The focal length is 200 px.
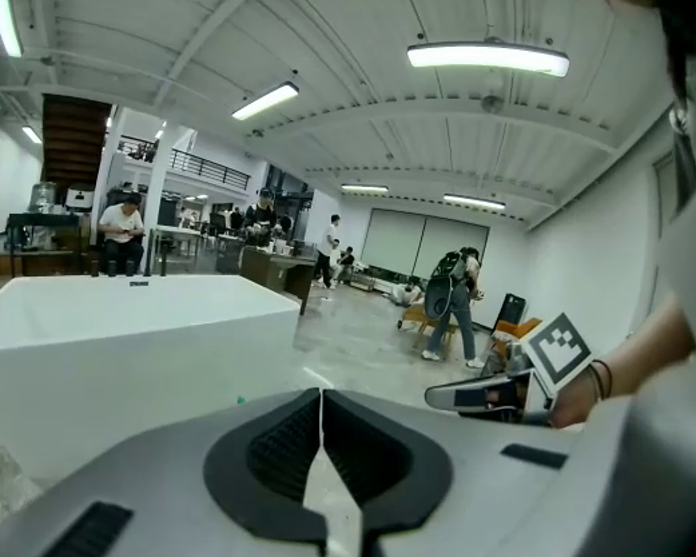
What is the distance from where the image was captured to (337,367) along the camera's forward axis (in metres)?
1.609

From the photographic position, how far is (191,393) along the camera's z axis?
0.598 m

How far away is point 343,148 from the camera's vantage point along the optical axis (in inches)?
142.71

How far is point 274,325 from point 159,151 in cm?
367.0

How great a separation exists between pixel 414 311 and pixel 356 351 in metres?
1.160

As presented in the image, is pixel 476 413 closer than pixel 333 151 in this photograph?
Yes

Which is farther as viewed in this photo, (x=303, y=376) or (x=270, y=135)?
(x=270, y=135)

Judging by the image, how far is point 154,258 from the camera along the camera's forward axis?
2.439 m

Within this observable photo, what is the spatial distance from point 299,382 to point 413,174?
4.313 metres

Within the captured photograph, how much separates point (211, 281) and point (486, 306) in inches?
236.84

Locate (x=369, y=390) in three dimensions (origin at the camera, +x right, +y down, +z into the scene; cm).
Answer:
(18.0, 84.7, 141.3)

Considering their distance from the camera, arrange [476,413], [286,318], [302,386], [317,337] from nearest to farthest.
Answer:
[476,413], [286,318], [302,386], [317,337]

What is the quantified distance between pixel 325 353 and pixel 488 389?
1763 millimetres

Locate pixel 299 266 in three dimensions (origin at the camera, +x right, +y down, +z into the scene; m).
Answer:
(-0.637, -0.165, 2.634)

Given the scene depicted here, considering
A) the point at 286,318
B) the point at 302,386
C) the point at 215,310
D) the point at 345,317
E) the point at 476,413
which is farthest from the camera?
the point at 345,317

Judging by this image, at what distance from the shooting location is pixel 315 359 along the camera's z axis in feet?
5.354

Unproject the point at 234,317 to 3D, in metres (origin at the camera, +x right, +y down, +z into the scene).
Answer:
(-0.467, 0.159, 0.743)

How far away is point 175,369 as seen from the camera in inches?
20.91

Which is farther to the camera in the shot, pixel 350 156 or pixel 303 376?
pixel 350 156

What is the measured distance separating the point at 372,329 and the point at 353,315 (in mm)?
482

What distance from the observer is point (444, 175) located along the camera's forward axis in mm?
3715

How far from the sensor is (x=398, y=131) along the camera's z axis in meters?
2.761

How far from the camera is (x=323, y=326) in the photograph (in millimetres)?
2436
